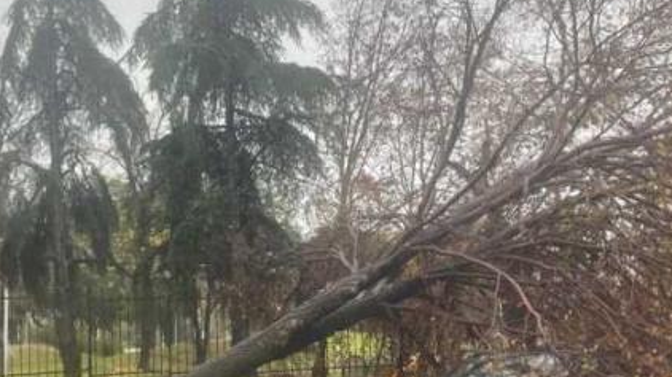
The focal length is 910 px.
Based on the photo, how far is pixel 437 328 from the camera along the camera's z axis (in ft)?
33.8

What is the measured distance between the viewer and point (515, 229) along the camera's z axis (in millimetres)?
8940

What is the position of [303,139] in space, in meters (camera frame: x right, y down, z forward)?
(-0.65, -0.98, 18.24)

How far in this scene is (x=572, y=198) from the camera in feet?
28.6

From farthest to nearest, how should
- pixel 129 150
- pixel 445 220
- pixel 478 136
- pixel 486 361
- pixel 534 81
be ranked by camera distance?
pixel 129 150 > pixel 478 136 > pixel 534 81 > pixel 445 220 > pixel 486 361

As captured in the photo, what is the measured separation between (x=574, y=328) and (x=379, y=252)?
3919mm

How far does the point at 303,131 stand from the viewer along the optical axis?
18.3 m

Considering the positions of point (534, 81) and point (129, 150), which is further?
point (129, 150)

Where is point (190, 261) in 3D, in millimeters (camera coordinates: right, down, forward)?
(-2763, 1391, 17153)

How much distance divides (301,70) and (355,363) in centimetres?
582

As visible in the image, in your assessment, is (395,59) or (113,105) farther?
(113,105)

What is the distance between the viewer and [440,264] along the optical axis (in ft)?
30.6

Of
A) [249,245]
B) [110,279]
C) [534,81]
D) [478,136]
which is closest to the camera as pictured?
[534,81]

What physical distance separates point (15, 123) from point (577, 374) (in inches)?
628

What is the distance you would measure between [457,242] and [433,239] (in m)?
0.38

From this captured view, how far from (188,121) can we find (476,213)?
32.7 ft

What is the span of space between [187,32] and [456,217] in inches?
405

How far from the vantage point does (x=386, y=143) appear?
16.6 metres

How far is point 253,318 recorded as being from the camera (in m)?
14.0

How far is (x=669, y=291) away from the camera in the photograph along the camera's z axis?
793 cm

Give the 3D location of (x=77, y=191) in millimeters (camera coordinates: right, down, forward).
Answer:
(-5582, 73, 19583)

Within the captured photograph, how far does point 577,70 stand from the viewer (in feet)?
30.8

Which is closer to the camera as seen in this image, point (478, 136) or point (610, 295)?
point (610, 295)
